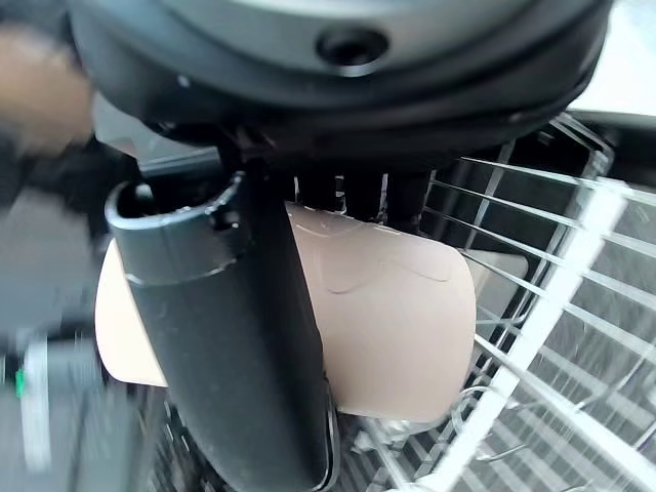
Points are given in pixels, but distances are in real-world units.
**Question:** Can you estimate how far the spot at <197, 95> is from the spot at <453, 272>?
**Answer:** 8.7 centimeters

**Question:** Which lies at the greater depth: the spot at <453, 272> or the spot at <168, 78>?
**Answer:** the spot at <453, 272>

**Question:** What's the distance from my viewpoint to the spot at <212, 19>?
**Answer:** 3.8 centimeters

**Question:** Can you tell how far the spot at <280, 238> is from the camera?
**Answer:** 6.2 centimeters

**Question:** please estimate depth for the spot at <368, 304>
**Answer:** 9.7 centimeters

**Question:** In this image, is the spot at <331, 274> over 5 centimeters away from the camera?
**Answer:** yep

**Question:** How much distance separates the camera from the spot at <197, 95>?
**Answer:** 4.7 centimeters

